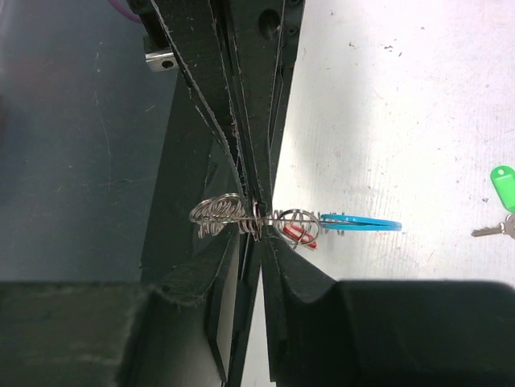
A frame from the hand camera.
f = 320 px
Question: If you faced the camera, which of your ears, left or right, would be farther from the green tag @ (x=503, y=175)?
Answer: Right

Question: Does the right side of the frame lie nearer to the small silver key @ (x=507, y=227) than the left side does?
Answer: Yes

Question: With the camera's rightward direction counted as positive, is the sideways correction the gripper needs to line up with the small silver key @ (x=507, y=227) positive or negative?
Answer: Positive

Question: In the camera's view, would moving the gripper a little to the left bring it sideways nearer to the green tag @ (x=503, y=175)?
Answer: No

